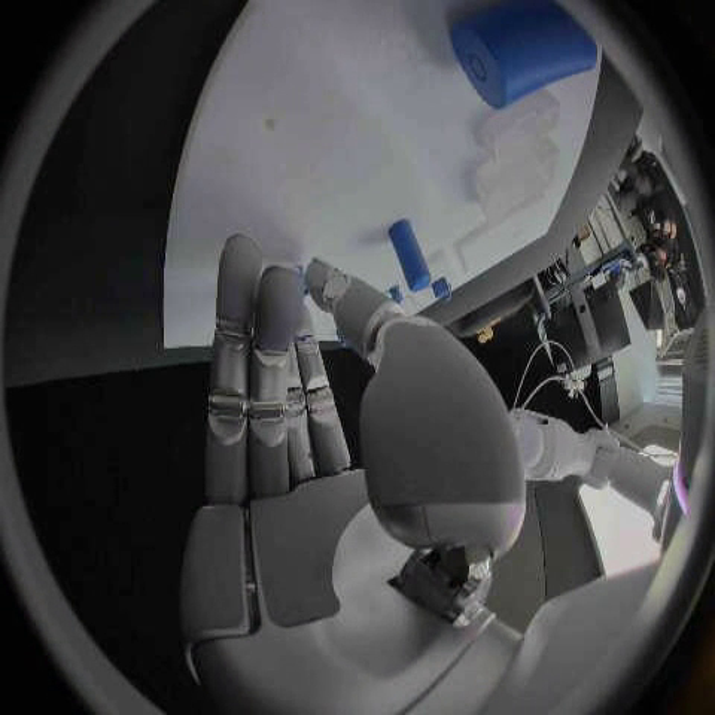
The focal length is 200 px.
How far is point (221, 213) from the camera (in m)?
0.072
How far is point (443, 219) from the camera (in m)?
0.143
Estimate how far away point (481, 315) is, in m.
1.256
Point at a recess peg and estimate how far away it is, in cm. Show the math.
Pixel: (407, 252)
Edge pixels: (397, 221), (422, 289)
Span in the image = sqrt((422 - 397)**2 + (289 - 221)**2) = 72 px
True span ~ 4.1 cm
Distance from the camera = focal length * true span / span in the image = 200 * 4.1 / 72 = 11.4 cm
